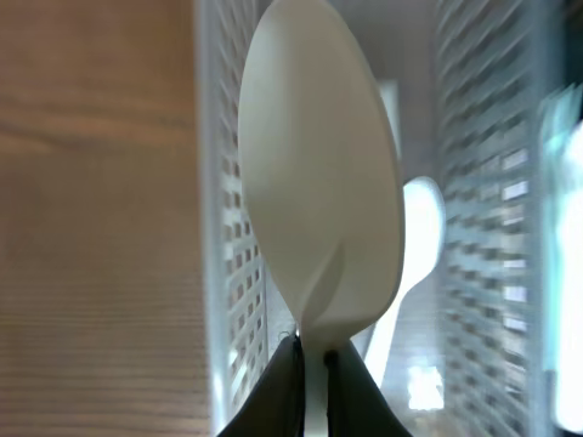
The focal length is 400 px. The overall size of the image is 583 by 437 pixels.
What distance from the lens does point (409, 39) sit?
0.739 feet

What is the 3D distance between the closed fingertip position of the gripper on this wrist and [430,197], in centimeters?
15.7

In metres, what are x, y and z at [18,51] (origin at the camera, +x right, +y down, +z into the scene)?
(-0.158, -0.097, 0.237)

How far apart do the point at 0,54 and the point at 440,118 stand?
25.8cm

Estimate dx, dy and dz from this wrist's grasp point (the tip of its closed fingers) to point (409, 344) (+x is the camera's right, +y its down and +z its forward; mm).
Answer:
(66, 41, 136)

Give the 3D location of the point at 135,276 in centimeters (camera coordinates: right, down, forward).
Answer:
(-9.2, 3.4, 23.9)

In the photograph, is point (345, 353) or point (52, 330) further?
point (52, 330)

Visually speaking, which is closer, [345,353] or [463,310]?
[345,353]

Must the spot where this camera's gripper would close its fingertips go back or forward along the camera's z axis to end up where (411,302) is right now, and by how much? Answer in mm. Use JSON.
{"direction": "forward", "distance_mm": 135}

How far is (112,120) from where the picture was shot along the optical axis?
236 mm

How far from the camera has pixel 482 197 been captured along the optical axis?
0.219 meters

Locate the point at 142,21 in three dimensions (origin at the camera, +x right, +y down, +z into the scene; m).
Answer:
(-0.086, -0.115, 0.233)

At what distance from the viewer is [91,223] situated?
0.239m

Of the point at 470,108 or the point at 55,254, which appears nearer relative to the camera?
the point at 470,108

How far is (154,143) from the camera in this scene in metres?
0.236

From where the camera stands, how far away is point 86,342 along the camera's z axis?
0.242 m

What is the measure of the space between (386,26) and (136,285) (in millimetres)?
212

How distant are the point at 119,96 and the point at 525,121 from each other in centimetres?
23.4

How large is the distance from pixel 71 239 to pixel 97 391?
0.093 meters

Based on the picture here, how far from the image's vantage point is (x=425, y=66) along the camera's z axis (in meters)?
0.225

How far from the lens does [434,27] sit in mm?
224

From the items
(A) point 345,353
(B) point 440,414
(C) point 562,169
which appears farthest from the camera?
(B) point 440,414

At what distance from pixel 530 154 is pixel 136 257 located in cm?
23.6

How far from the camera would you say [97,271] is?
0.240 metres

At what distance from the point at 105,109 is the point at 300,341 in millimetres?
206

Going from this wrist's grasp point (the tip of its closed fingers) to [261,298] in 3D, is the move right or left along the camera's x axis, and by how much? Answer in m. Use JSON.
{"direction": "left", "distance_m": 0.022}

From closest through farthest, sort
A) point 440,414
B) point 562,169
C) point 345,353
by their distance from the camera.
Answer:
point 345,353 → point 562,169 → point 440,414
